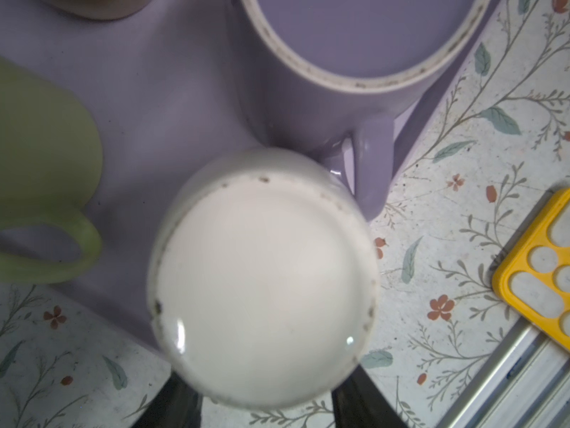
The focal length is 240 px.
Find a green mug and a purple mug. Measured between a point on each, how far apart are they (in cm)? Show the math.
Green mug: at (14, 159), depth ~ 9.8 cm
Purple mug: at (335, 64), depth ~ 6.7 cm
Offset across the image ~ 12.4 cm
Depth offset = 9.8 - 6.7 = 3.1 cm
Total distance = sqrt(offset across the image**2 + depth offset**2) = sqrt(12.4**2 + 3.1**2) = 12.8 cm
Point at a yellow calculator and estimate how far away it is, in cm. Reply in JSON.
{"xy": [551, 278], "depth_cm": 15.5}
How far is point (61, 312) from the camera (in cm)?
15.9
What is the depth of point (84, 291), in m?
0.154
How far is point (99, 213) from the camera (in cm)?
15.2
